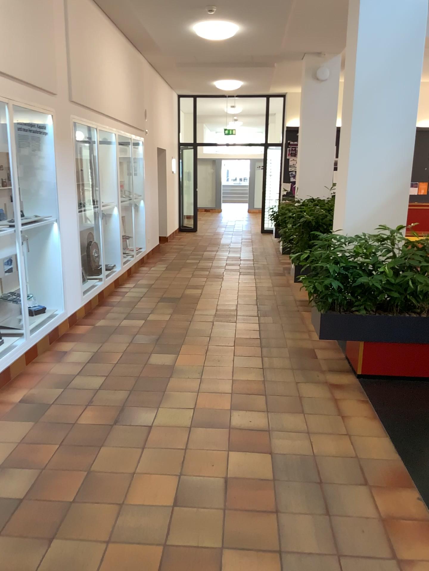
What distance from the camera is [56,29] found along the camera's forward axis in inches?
173

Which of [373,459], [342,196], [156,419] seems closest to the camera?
[373,459]

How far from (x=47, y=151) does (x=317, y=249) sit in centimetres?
267

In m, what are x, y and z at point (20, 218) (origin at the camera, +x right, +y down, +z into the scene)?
(-1.58, -0.50, 3.87)

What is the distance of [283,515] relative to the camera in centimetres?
228

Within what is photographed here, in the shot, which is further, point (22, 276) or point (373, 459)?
point (22, 276)

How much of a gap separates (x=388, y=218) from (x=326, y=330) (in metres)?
1.42

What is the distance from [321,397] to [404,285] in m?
1.09

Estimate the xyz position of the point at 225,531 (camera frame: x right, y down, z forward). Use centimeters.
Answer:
(6, 116, 218)

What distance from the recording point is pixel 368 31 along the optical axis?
4.13 meters

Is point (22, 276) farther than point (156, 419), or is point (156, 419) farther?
point (22, 276)

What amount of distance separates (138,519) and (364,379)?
2.22m

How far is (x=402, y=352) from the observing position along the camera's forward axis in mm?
3686

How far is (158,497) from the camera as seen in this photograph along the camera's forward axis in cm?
239

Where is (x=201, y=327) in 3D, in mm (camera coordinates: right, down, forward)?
(-131, 509, 4949)

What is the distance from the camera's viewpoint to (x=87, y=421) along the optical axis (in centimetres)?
310

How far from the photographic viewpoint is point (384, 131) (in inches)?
171

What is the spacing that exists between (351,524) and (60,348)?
3003mm

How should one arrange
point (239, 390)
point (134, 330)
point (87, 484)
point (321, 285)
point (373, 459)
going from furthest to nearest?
point (134, 330)
point (321, 285)
point (239, 390)
point (373, 459)
point (87, 484)

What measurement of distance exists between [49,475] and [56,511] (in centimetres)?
30

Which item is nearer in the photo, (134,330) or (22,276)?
(22,276)

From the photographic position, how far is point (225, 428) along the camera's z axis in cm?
304

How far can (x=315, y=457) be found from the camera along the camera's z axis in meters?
2.74
